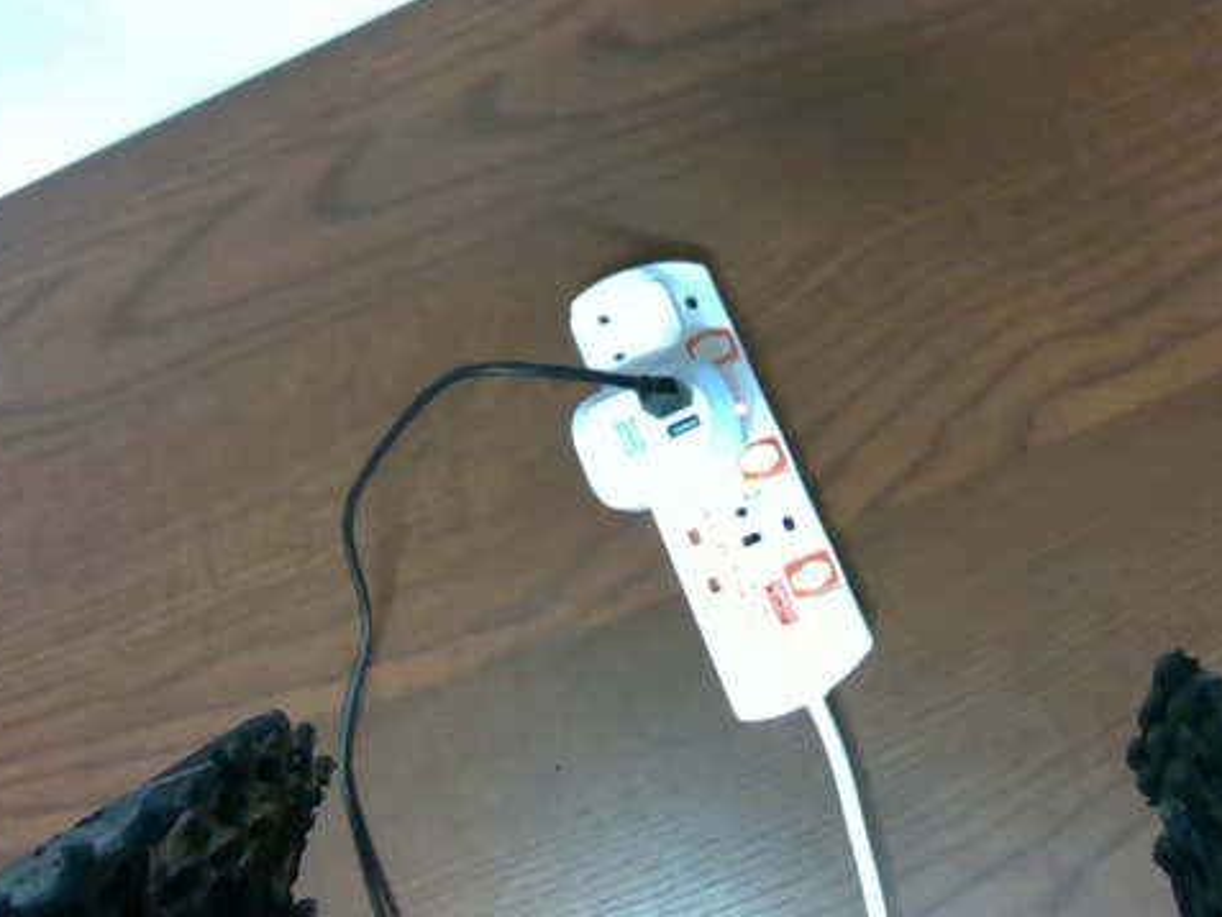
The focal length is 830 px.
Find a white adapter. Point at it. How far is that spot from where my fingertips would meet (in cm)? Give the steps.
Where the fingertips would meet: at (689, 757), depth: about 9.5 cm
White adapter: at (685, 454), depth: about 33.5 cm
Forward = object depth - fingertip depth = 33.5 - 9.5 = 24.0 cm
Right of the fingertips: about -0.2 cm
Down from the fingertips: about -3.4 cm
Straight-line distance = sqrt(forward^2 + right^2 + down^2) = sqrt(24.0^2 + (-0.2)^2 + (-3.4)^2) = 24.2 cm
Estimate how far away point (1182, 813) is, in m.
0.09
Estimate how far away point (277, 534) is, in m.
0.42
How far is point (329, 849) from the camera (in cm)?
38.9
